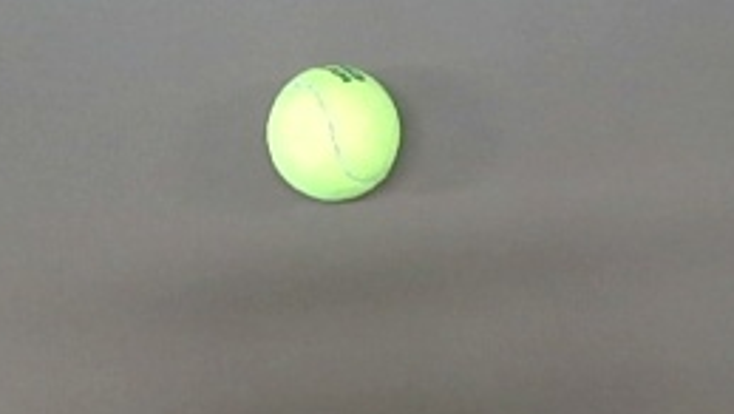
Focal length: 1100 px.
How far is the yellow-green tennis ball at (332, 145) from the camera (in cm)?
52.9
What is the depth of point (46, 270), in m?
0.605
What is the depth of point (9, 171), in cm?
58.9
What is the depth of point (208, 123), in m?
0.578
